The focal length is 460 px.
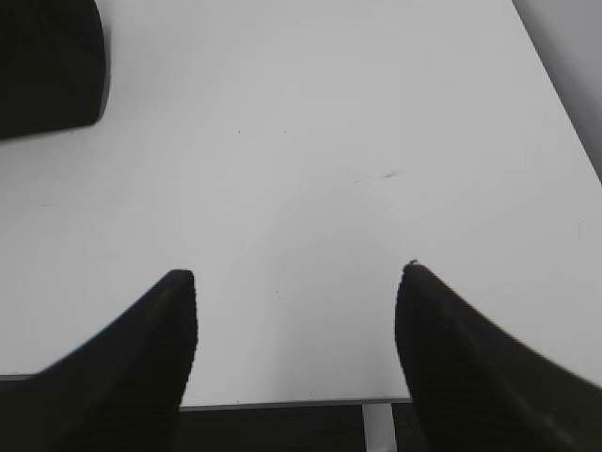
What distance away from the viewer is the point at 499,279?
13.75 inches

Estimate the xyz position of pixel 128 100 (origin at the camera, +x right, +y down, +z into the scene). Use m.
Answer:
(-0.171, -0.106, 0.453)

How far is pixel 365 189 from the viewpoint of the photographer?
0.393 m

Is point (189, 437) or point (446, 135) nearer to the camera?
point (446, 135)

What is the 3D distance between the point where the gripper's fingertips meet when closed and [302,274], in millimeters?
233

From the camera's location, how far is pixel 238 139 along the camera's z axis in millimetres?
425

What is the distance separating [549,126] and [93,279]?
41.4cm

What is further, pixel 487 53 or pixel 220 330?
pixel 487 53

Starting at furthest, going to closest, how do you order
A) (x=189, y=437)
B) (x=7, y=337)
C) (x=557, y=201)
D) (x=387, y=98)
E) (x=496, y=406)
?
(x=189, y=437) → (x=387, y=98) → (x=557, y=201) → (x=7, y=337) → (x=496, y=406)

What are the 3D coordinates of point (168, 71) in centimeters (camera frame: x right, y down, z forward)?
(-13.7, -14.1, 47.4)

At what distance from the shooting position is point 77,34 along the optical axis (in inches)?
16.02

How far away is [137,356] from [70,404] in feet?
0.052

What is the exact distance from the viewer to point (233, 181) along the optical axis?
400mm

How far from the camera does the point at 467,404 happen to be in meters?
0.079

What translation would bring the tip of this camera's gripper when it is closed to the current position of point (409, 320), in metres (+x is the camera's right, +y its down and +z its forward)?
(0.027, 0.001, -0.011)

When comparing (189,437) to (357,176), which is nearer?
(357,176)

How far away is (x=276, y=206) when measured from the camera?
15.19 inches

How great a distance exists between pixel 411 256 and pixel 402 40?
0.840 ft

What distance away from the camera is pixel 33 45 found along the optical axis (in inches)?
14.31

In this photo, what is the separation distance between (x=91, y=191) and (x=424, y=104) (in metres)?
0.313

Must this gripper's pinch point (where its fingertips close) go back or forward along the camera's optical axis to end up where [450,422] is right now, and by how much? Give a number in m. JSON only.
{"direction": "back", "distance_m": 0.033}

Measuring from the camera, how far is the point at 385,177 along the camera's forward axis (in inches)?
15.76

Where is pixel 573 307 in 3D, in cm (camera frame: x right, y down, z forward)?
(19.6, 7.1, 33.7)

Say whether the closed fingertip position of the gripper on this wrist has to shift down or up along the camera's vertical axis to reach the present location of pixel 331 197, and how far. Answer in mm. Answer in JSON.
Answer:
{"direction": "up", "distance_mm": 35}

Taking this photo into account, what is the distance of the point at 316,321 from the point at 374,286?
52 millimetres

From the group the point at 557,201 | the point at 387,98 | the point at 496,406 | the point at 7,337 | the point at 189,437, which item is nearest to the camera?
the point at 496,406

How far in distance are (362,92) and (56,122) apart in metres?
0.287
